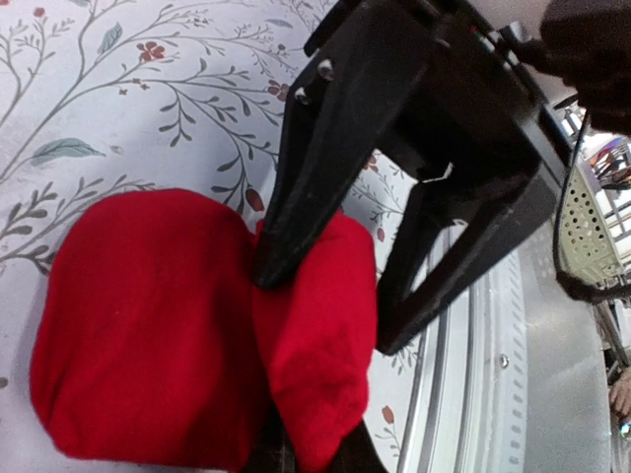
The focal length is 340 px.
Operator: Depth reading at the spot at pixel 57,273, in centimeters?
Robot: 6.9
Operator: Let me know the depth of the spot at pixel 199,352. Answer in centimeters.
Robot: 8.6
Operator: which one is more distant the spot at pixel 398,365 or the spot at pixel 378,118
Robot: spot at pixel 398,365
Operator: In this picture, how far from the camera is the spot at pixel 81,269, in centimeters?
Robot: 7.2
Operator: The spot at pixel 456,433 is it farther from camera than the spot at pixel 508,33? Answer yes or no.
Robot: yes
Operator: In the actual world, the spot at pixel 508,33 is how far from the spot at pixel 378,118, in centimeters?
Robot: 7.1
